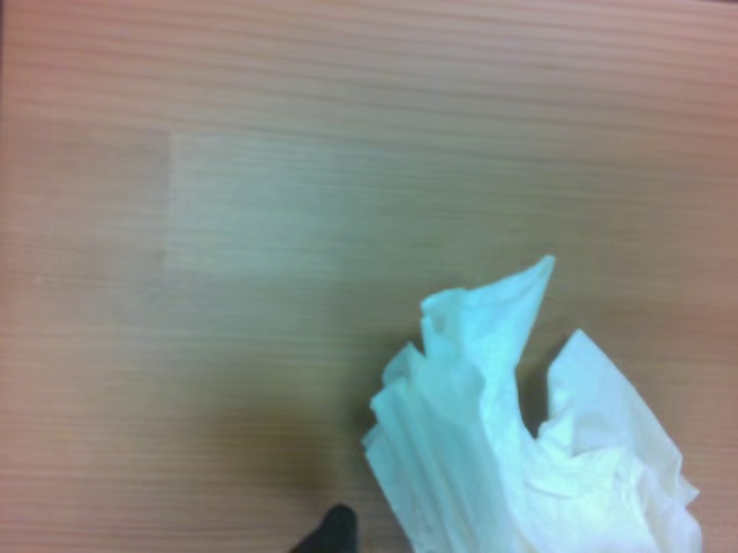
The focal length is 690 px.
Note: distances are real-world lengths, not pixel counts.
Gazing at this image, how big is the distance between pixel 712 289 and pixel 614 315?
2.3 cm

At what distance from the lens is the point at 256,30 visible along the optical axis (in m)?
0.142

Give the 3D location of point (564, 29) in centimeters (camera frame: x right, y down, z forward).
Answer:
(3.9, -5.3, 14.8)

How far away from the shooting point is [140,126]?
13.9cm

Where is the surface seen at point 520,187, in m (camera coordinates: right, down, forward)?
(0.030, -0.020, 0.148)

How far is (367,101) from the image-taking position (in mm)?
144

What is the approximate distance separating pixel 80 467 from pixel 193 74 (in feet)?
0.268

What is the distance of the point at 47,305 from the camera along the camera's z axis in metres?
0.137

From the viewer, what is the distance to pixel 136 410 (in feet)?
0.457

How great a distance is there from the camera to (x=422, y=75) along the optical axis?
145 millimetres

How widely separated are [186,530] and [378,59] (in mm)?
104

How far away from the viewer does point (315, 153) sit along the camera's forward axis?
0.469 ft

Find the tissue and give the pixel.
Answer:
[531, 462]

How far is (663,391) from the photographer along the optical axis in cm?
15.1
